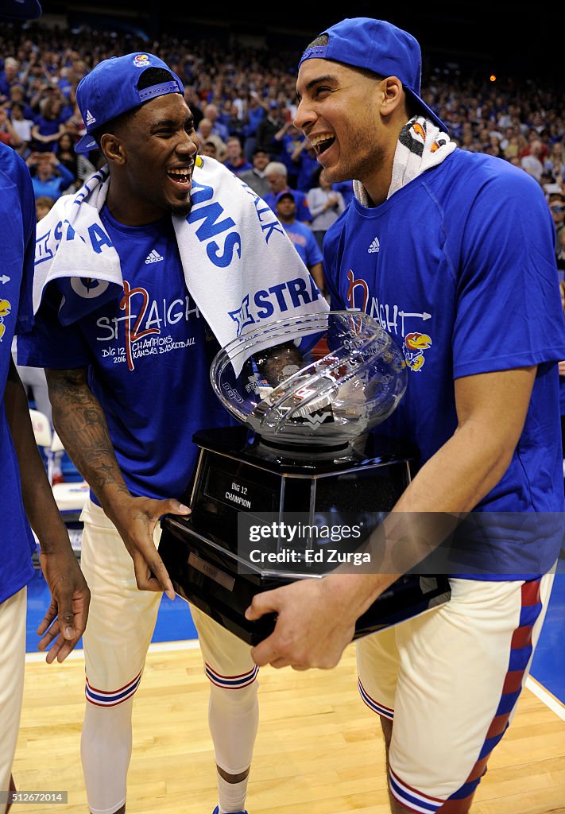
What's the actual width across the championship trophy in centimetres? Number only. 40
How far is the white towel near column 207, row 250 to the clear glass trophy bowl near column 311, row 379 in centimetres? Number only. 39
How long is it, the clear glass trophy bowl in centimetres? Number only. 28
